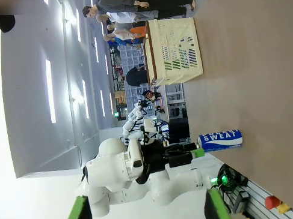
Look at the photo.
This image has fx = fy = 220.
1. What's the grasp width for the can near 221,139? Reply in plain English.
The real-world width of the can near 221,139 is close to 2.0 inches.
2. Which is the far one, the basket near 173,51 or the can near 221,139? Reply in plain English.
Measured from the camera, the farther of the basket near 173,51 and the can near 221,139 is the basket.
